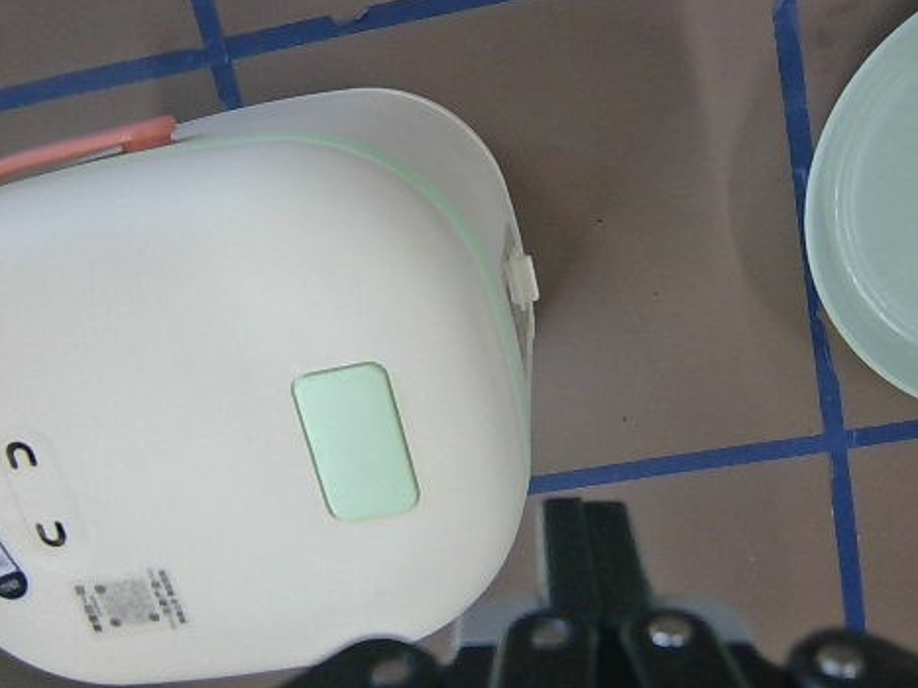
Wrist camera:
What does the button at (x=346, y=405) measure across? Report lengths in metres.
0.025 m

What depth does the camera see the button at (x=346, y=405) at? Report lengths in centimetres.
Depth: 24.2 cm.

